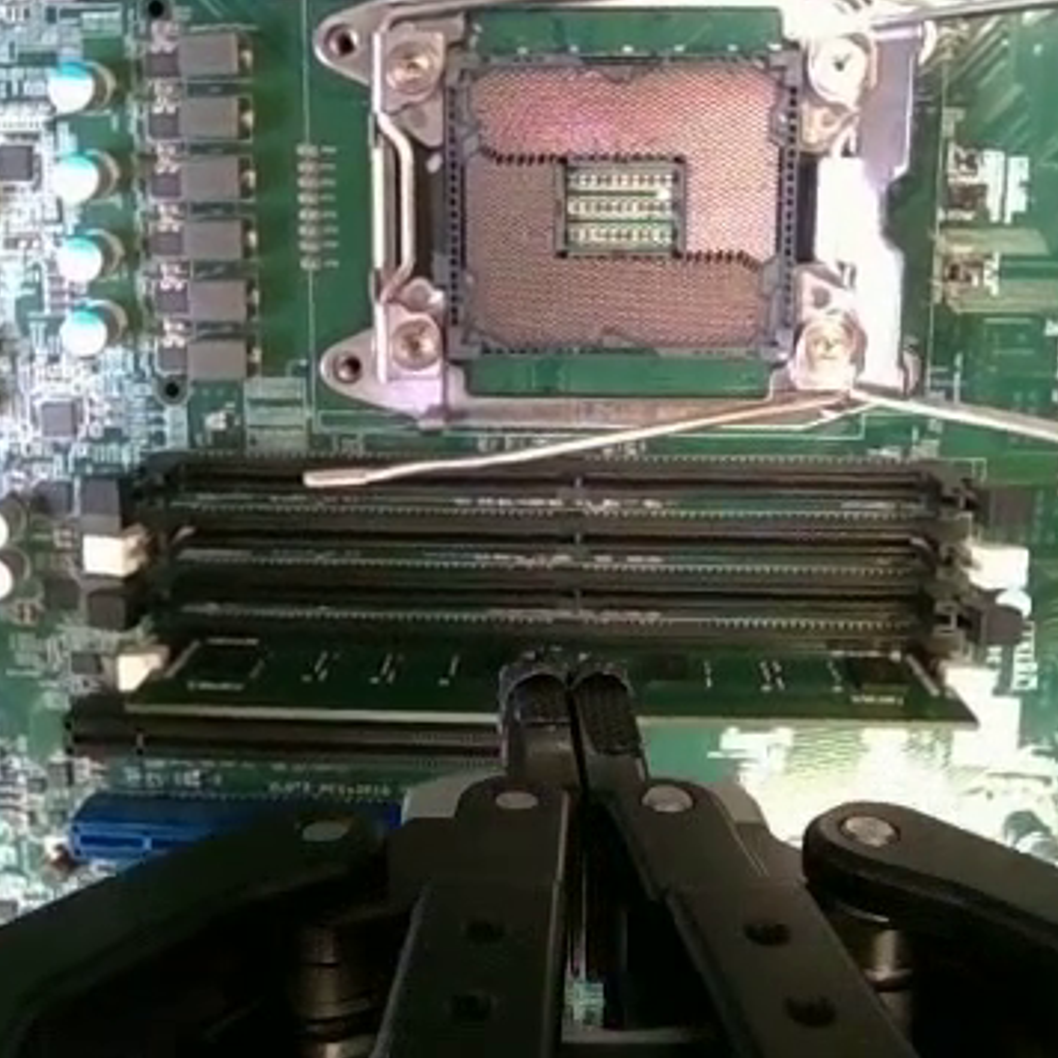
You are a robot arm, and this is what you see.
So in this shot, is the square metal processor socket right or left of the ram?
right

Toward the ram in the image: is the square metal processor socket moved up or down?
down

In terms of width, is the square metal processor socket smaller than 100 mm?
yep

